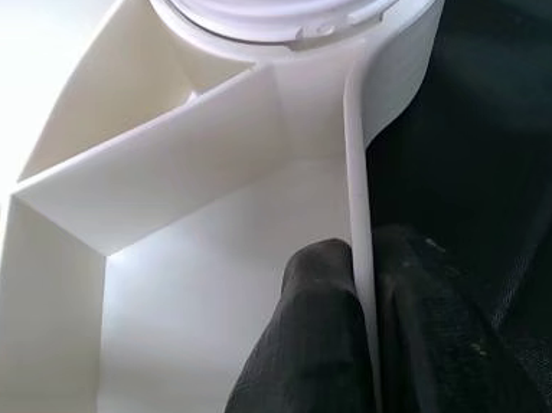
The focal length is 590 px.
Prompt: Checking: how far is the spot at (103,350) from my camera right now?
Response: 13.3 centimeters.

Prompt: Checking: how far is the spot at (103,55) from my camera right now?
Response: 14.0 centimeters.

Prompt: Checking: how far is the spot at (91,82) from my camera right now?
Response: 14.0 centimeters.

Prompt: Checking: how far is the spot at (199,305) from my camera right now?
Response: 13.1 centimeters.

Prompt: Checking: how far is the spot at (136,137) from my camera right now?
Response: 11.4 centimeters.

